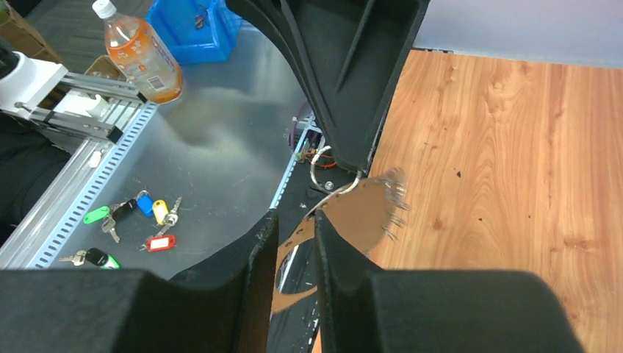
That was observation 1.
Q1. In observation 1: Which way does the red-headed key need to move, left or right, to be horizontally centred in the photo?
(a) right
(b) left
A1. a

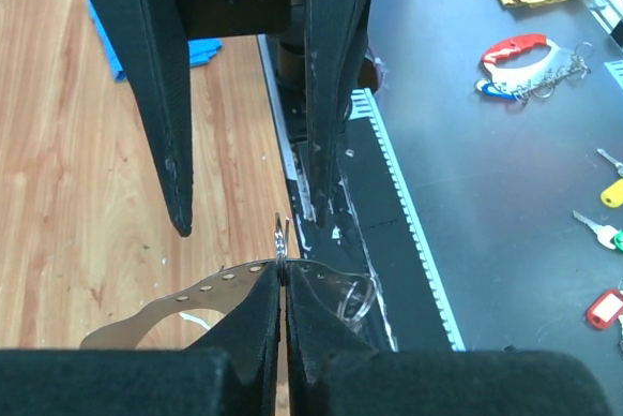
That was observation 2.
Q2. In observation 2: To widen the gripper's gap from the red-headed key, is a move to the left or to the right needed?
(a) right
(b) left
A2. b

